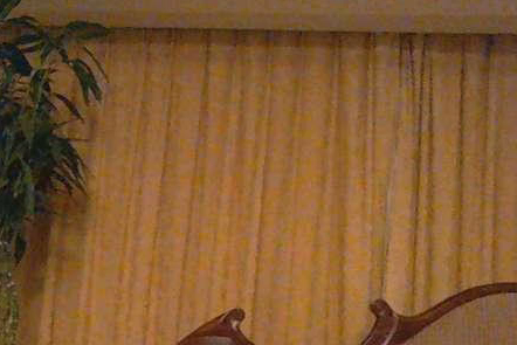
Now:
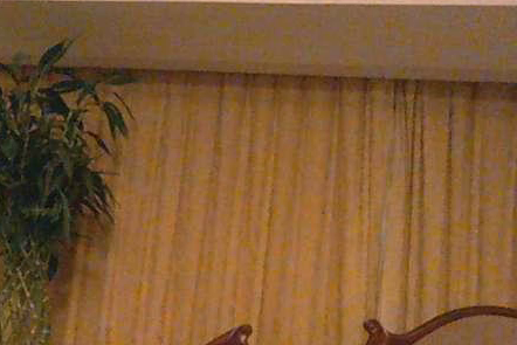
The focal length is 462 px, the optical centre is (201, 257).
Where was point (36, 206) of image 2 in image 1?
out of view
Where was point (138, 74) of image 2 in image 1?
[114, 32]
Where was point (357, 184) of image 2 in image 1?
[359, 151]
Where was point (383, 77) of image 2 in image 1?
[387, 31]
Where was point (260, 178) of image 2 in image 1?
[251, 146]
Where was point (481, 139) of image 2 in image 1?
[496, 99]
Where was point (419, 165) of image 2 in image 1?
[427, 129]
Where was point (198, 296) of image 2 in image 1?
[185, 278]
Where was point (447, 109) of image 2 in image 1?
[459, 66]
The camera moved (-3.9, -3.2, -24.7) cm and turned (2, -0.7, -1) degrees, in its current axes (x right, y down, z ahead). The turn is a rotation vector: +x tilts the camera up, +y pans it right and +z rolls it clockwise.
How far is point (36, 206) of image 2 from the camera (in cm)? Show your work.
In image 1: out of view, so can't triangulate
Estimated depth ~ 198.7 cm
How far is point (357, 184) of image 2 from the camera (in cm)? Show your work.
In image 1: (359, 151)
Lens distortion: small
With the camera's turn undone = (359, 151) rotated by (-2, 0.7, 1) degrees = (366, 170)
Parallax in y = 170 - 184 = -14 px
Pixels from centre = 170 - 257 = -87 px
Depth = (focal length * move down - pixels from centre * move ahead) / parallax = (462 * (-3.2) - (-87) * (-24.7)) / (-14) = (-1478.4 - 2148.9) / (-14) = -3627.3 / (-14) = 259.1 cm
